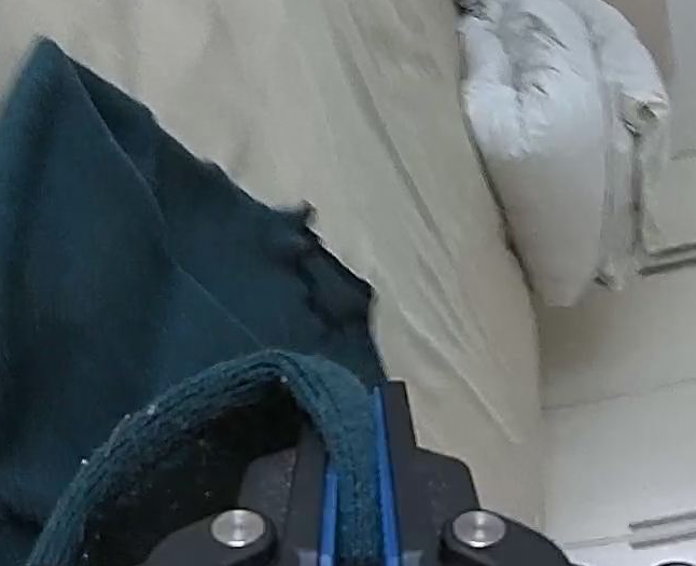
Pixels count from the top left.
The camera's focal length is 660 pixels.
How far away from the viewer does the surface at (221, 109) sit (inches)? 13.9in
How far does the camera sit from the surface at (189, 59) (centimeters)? 32.5cm
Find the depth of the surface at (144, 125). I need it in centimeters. 25.7cm
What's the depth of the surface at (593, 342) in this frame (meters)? 2.114m
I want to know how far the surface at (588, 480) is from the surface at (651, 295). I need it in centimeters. 69.3cm
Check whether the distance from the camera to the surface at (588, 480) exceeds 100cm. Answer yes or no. yes
